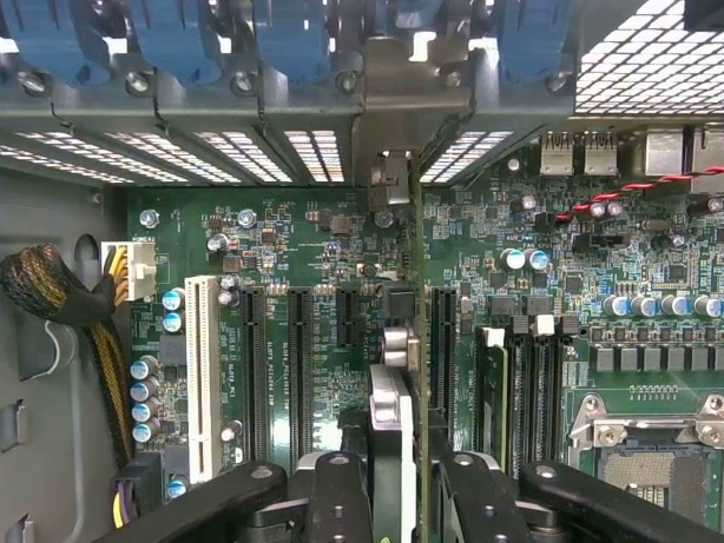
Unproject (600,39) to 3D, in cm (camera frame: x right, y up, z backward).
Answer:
(5.4, 5.3, -10.4)

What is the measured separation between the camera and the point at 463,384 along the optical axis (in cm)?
20.3

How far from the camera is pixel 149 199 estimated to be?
199 millimetres

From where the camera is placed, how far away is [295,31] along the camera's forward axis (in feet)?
0.25

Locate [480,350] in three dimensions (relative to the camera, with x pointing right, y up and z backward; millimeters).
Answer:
(50, -34, -197)

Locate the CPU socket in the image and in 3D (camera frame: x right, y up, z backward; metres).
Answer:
[645,457], at (0.126, -0.083, -0.203)

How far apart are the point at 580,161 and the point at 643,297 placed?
6.7 cm

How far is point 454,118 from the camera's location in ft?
0.33

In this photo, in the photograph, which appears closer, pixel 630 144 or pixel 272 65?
pixel 272 65

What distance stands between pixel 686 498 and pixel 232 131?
9.55 inches

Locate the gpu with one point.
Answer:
(394,426)

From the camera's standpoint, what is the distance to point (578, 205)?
0.587ft

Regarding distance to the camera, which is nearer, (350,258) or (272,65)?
(272,65)

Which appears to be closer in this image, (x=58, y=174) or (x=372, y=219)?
(x=58, y=174)

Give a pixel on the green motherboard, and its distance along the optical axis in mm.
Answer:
(334,256), 200 mm

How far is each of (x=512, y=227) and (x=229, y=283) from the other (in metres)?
0.12

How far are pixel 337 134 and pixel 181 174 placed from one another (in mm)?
83

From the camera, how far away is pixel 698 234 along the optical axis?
0.20 m

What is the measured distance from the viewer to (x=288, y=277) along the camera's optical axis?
7.90 inches

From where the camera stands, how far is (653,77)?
0.13m
